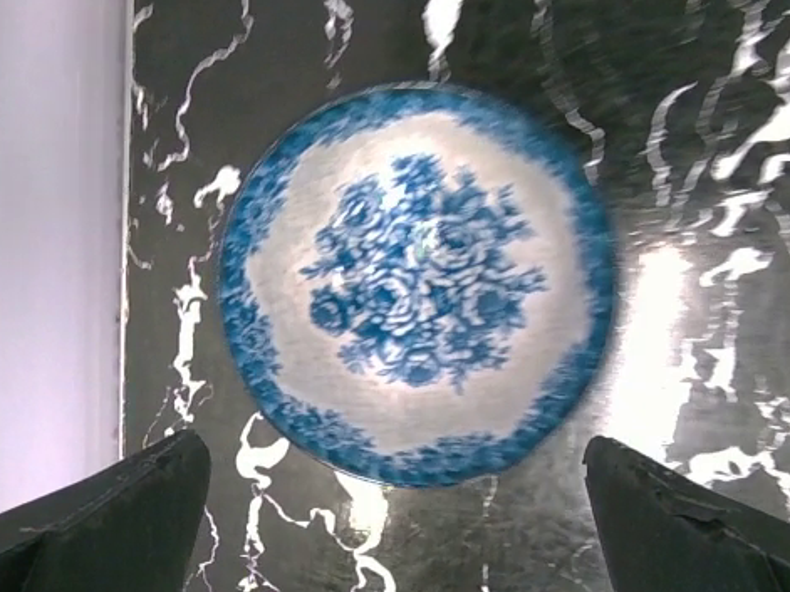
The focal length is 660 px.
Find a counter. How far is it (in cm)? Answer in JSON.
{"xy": [774, 374], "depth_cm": 24.1}
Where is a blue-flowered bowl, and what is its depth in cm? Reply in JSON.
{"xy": [420, 280], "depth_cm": 23.0}
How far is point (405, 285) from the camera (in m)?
0.23
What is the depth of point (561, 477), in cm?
25.9
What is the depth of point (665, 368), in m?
0.24
